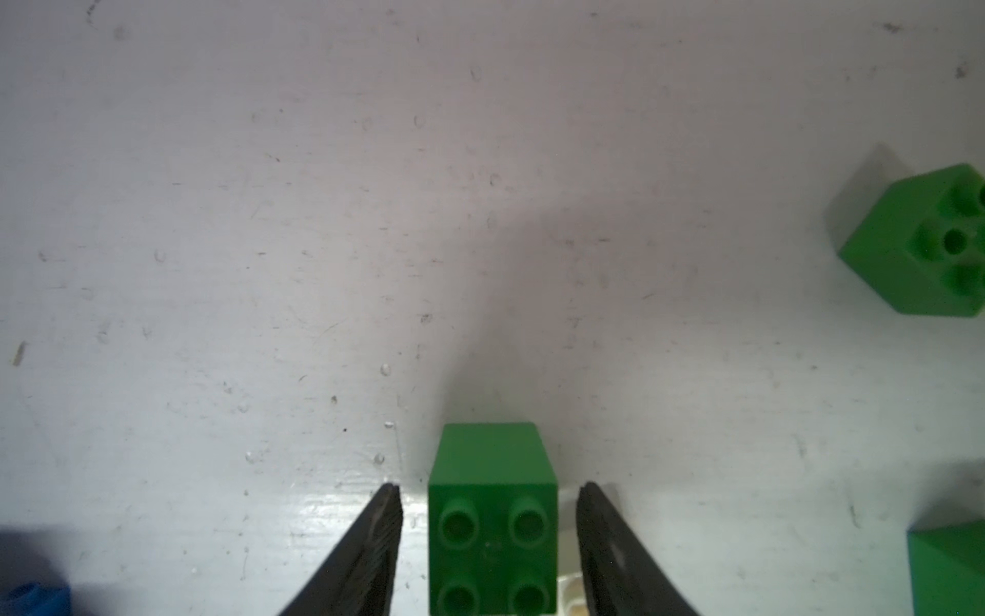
Q: Say whether the white brick at (570, 589) is less than 2.1 cm from the pincer tips. Yes or no?
A: No
